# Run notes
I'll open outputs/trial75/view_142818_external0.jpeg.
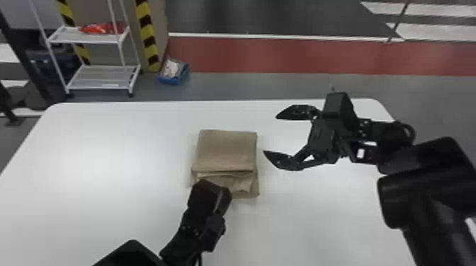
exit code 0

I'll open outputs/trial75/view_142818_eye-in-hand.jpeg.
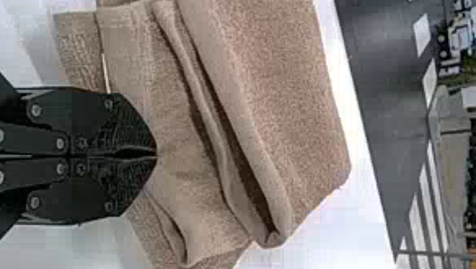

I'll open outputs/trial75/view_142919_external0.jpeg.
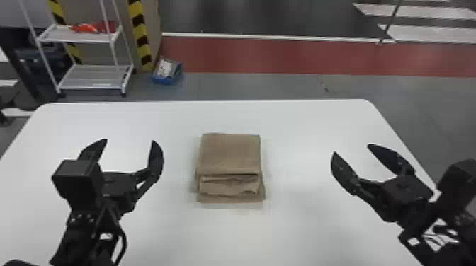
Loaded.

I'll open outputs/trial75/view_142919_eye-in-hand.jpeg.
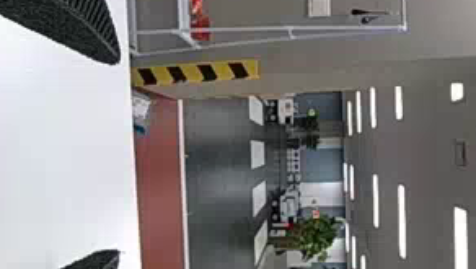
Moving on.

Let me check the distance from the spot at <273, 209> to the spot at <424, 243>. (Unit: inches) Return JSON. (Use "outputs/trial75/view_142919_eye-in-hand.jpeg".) {"answer_in": 190.3}
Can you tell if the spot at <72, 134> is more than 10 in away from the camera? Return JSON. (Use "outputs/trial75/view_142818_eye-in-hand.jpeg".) {"answer": false}
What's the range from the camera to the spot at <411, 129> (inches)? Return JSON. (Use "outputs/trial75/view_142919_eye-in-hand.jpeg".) {"answer_in": 212.8}
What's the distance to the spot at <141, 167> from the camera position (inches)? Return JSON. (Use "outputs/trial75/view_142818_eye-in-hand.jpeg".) {"answer_in": 7.0}
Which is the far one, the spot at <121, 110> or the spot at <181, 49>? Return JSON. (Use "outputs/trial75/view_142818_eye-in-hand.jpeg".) {"answer": "spot at <181, 49>"}
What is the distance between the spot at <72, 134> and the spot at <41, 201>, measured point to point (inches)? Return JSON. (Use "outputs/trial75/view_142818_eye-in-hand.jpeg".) {"answer_in": 1.1}
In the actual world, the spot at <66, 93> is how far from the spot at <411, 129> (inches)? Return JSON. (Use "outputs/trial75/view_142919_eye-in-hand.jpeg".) {"answer_in": 227.9}
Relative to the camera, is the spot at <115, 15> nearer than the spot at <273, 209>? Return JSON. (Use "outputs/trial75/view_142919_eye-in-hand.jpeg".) {"answer": true}
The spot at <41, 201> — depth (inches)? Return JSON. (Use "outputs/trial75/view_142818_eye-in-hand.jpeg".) {"answer_in": 5.0}
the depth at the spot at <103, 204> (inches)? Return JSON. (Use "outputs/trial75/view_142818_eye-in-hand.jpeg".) {"answer_in": 6.1}
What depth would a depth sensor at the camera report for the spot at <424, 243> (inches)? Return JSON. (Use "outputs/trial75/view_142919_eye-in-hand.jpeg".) {"answer_in": 189.0}
